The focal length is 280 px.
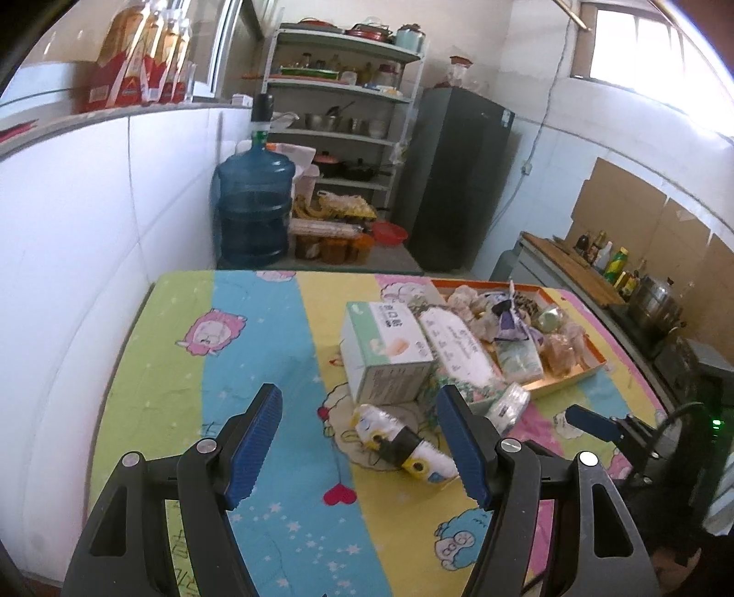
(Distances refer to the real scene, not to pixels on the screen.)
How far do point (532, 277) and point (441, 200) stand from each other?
0.988m

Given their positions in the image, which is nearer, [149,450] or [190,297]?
[149,450]

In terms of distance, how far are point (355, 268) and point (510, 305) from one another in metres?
0.759

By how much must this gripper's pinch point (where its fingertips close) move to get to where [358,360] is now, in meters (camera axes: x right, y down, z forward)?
(-0.003, 0.007, 0.123)

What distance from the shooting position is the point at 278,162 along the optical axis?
0.805 meters

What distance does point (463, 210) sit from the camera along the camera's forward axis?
2.024 metres

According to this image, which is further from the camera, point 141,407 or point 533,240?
point 533,240

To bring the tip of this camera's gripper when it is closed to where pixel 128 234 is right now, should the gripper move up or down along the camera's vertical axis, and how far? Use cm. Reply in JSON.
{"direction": "up", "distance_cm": 14.6}

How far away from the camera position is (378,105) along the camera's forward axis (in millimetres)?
1786

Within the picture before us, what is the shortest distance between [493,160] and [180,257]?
2.117 metres

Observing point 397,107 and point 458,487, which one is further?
point 397,107

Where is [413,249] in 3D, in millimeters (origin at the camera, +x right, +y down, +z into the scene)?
(396, -510, 2146)

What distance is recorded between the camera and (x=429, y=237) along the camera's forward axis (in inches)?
82.93

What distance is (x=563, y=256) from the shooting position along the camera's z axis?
1.160m

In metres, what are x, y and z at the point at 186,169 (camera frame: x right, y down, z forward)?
(-0.392, -0.323, 0.480)

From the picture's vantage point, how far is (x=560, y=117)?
4.144 feet

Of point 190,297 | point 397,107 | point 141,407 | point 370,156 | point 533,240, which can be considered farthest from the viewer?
point 370,156

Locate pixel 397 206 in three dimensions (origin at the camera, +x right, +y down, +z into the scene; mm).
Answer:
(293, -909, 2254)

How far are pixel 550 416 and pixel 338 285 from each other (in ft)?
1.192

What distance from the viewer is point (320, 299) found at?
399 mm

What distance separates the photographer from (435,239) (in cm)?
213.2

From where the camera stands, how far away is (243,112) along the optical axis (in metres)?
1.021

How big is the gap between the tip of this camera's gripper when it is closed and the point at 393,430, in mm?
112

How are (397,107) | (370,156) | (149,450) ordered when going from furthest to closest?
(370,156) → (397,107) → (149,450)

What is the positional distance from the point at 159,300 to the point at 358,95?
2082 mm

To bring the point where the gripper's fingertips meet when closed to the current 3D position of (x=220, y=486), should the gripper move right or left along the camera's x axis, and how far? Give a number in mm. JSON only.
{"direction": "left", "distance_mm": 39}

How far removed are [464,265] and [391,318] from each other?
92.63 inches
